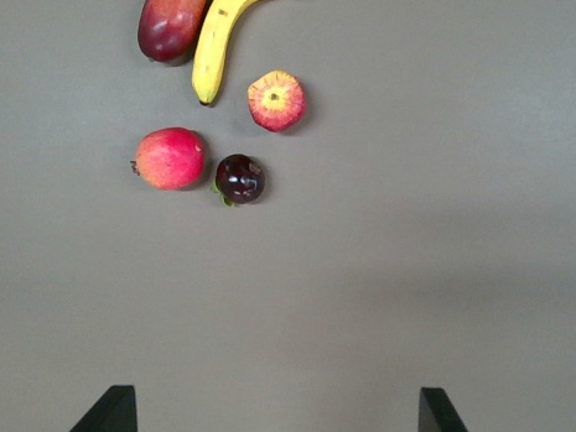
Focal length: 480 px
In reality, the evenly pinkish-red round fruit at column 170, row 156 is 8 centimetres wide.
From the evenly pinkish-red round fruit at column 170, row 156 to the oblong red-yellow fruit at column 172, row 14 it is 16 centimetres.
